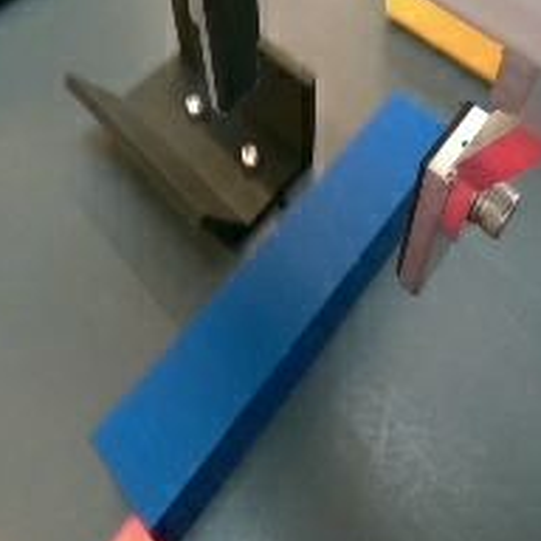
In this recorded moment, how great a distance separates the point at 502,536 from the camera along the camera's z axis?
0.586ft

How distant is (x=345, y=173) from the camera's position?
21.8 cm

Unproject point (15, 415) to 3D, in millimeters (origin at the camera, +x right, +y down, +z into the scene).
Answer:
(-120, 51, 213)

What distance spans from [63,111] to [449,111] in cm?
25.9

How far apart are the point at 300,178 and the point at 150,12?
0.577ft

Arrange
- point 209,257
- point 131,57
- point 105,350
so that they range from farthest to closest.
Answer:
point 131,57 → point 209,257 → point 105,350

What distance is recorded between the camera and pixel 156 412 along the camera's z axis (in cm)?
17.2

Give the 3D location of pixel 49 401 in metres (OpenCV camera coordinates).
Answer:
(-0.105, 0.047, 0.215)

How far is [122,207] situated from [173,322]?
0.070 m

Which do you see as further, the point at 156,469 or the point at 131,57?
the point at 131,57

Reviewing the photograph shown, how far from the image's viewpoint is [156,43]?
0.328 metres

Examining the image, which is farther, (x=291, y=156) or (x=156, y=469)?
(x=291, y=156)

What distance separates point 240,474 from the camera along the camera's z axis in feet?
0.642

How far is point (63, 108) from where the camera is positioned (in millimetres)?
302

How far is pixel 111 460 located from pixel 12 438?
7.4 centimetres

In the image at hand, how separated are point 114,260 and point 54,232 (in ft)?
0.134

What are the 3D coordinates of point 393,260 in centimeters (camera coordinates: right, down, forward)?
(6.7, -0.4, 23.8)

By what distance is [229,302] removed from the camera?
19.0 centimetres

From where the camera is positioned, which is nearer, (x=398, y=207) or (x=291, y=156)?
(x=398, y=207)

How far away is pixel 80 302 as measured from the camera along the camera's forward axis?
0.776 ft

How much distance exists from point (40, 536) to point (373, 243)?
173 millimetres

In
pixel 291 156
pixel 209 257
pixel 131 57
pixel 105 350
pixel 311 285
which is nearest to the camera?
pixel 311 285

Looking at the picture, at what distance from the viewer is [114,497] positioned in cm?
19.5
